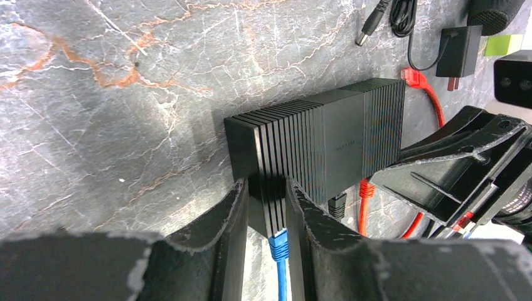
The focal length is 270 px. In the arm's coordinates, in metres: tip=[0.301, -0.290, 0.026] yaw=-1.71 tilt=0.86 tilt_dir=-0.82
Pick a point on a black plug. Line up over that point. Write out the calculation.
Black plug: at (457, 64)
Spot straight below the gripper: (266, 185)
Offset right in the image ≈ 0.238 m
Offset up in the image ≈ 0.074 m
Image right, in the arm's axes = (cos(yaw), sin(yaw)) = (cos(-1.71), sin(-1.71)) = (-0.139, -0.990)
Image up, in the arm's axes = (-sin(yaw), cos(yaw)) = (0.990, -0.139)
Move = offset right · image right + offset up · image up = 0.238 · (-0.139, -0.990) + 0.074 · (0.990, -0.139) = (0.040, -0.246) m
Target = tip + move = (0.301, -0.290) + (0.040, -0.246) = (0.341, -0.536) m
Length of the move = √(0.040² + (-0.246)²) = 0.249 m
Lined up to begin with (within 0.02 m)? 0.249 ≥ 0.02, so no
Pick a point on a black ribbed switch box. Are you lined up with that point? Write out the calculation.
Black ribbed switch box: at (320, 139)
Spot straight below the gripper: (266, 185)
Offset right in the image ≈ 0.035 m
Offset up in the image ≈ 0.022 m
Image right, in the arm's axes = (cos(yaw), sin(yaw)) = (cos(-1.71), sin(-1.71)) = (-0.139, -0.990)
Image up, in the arm's axes = (-sin(yaw), cos(yaw)) = (0.990, -0.139)
Move = offset right · image right + offset up · image up = 0.035 · (-0.139, -0.990) + 0.022 · (0.990, -0.139) = (0.017, -0.038) m
Target = tip + move = (0.301, -0.290) + (0.017, -0.038) = (0.318, -0.328) m
Length of the move = √(0.017² + (-0.038)²) = 0.042 m
Lined up (within 0.02 m)? 0.042 ≥ 0.02, so no
